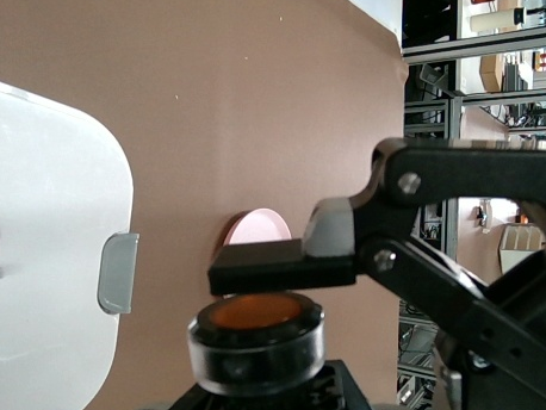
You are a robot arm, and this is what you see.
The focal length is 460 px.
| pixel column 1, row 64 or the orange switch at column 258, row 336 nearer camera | orange switch at column 258, row 336 |
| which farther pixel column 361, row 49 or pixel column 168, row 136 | pixel column 361, row 49 |
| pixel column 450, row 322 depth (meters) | 0.120 |
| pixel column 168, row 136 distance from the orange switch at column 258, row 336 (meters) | 0.530 |
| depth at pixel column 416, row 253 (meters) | 0.127 |
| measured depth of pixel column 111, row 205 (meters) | 0.370 |
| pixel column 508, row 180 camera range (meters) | 0.121 |
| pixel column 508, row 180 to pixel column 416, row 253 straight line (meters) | 0.032 |
